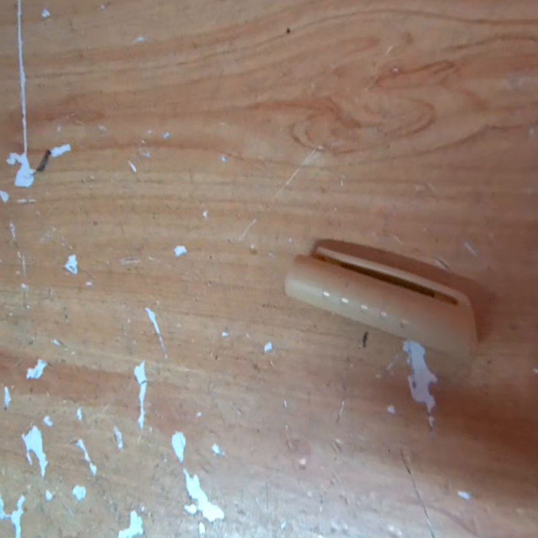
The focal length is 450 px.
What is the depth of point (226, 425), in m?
0.161
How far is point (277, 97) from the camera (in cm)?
15.3
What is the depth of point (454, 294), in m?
0.131
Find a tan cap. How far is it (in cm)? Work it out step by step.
Location: (382, 300)
Opposite edges: (292, 263), (476, 329)
Apparent size = √((476 − 292)² + (329 − 263)²) = 195 px
True size ≈ 6.0 cm
Distance = focal length × true size / apparent size = 450 × 6.0 / 195 = 13.8 cm
